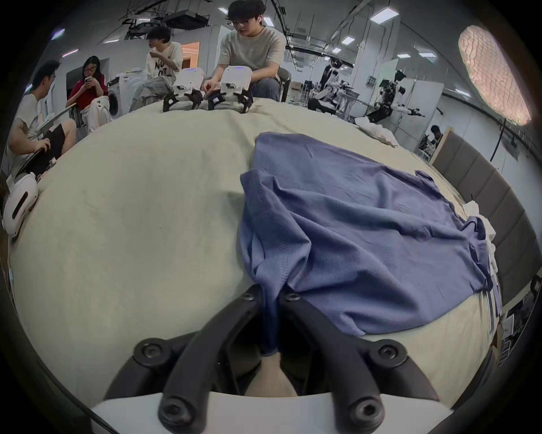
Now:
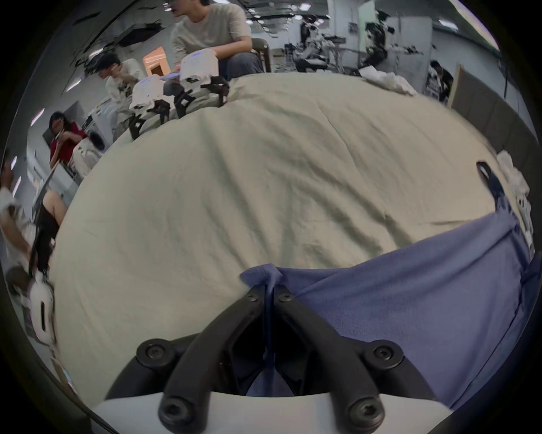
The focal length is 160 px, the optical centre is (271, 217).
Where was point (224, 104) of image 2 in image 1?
[246, 112]
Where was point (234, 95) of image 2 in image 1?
[254, 109]
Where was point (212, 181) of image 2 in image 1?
[238, 146]
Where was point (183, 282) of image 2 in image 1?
[212, 178]
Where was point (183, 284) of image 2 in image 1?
[212, 179]
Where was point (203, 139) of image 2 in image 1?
[232, 127]
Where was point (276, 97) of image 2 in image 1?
[284, 120]
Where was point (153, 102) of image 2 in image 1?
[191, 90]
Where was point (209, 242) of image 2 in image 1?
[234, 167]
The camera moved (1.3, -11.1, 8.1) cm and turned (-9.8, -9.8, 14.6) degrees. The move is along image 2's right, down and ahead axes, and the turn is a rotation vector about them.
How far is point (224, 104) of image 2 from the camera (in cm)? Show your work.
Match in image 1: (246, 112)
Lens distortion: too large to triangulate
Depth ≈ 30.7 cm
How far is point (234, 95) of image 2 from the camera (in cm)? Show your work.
Match in image 1: (254, 109)
Lens distortion: too large to triangulate
Depth ≈ 33.7 cm
